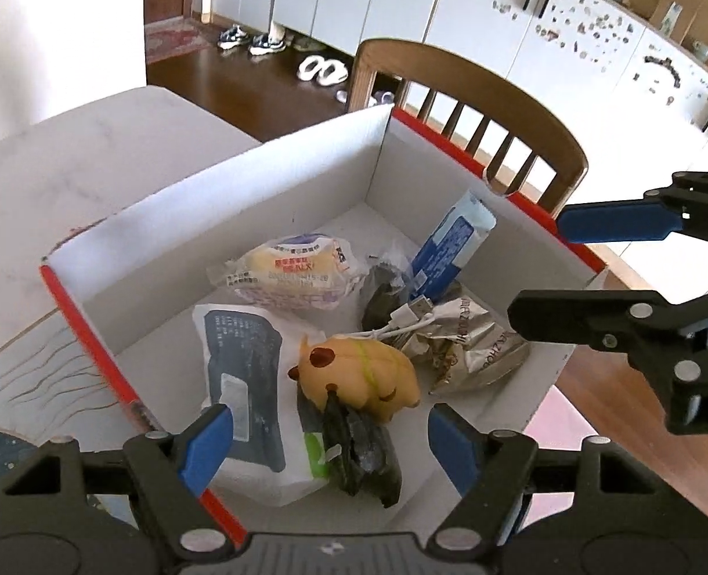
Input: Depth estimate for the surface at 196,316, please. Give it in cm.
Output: Approximately 24.1 cm.
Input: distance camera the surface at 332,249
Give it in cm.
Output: Approximately 26.0 cm.
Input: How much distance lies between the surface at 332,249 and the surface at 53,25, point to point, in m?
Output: Approximately 1.102 m.
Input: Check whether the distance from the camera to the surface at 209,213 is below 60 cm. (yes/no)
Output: Yes.
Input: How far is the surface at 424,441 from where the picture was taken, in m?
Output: Approximately 0.278 m.
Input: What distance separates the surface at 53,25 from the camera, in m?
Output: Approximately 0.749 m.
